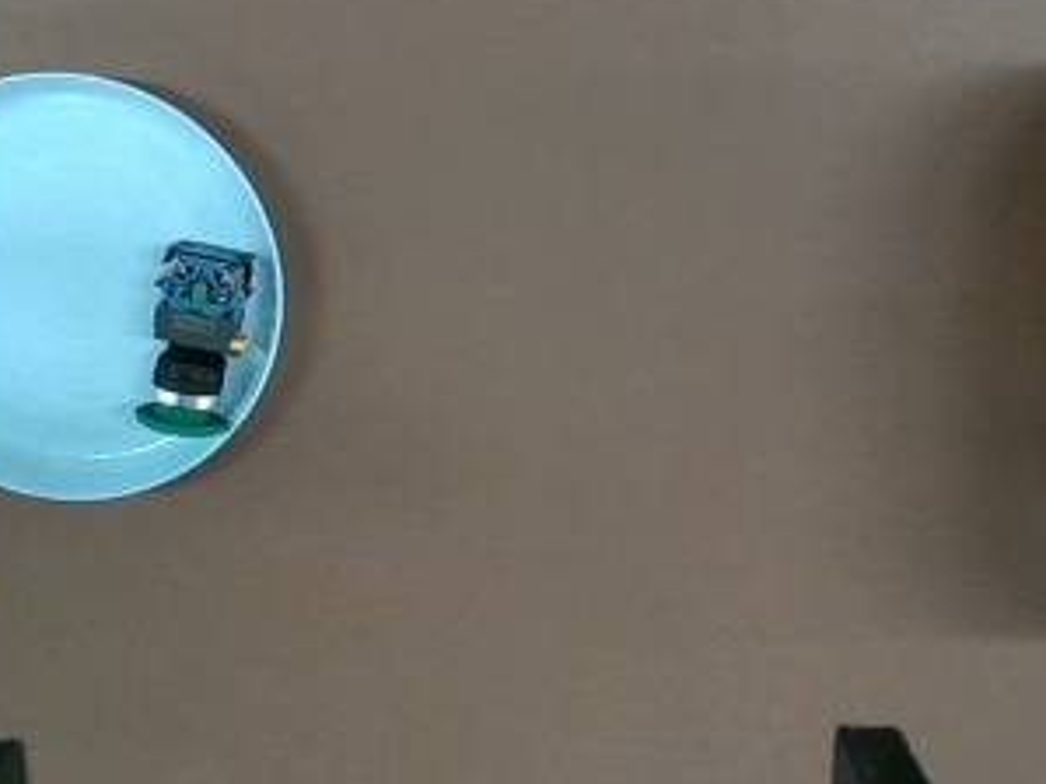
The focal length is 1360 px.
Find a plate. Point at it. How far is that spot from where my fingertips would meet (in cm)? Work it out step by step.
Where the fingertips would meet: at (440, 755), depth ≈ 16.4 cm
Plate: at (19, 218), depth ≈ 58.0 cm
Forward = object depth - fingertip depth = 58.0 - 16.4 = 41.6 cm
Right of the fingertips ≈ -20.7 cm
Down from the fingertips ≈ -7.2 cm
Straight-line distance = sqrt(forward^2 + right^2 + down^2) = sqrt(41.6^2 + (-20.7)^2 + (-7.2)^2) = 47.0 cm
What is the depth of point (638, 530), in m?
0.598
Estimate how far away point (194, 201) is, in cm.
57.7
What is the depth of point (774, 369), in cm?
58.6
